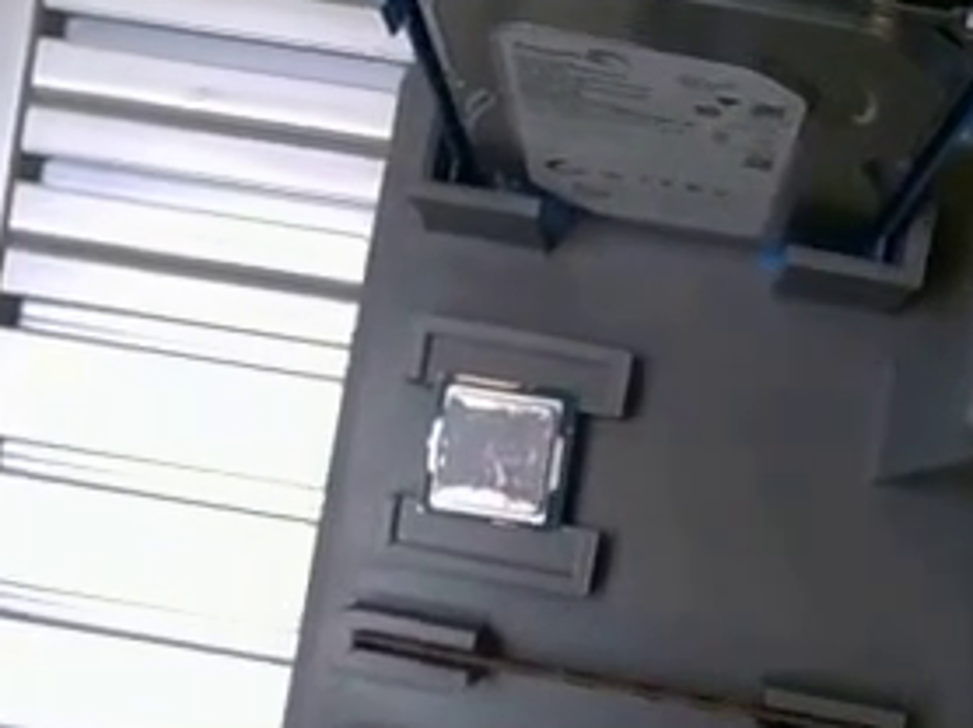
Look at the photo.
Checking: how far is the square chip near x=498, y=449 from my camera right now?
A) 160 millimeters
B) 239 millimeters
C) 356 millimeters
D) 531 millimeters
C) 356 millimeters
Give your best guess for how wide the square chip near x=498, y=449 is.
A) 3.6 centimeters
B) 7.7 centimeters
A) 3.6 centimeters
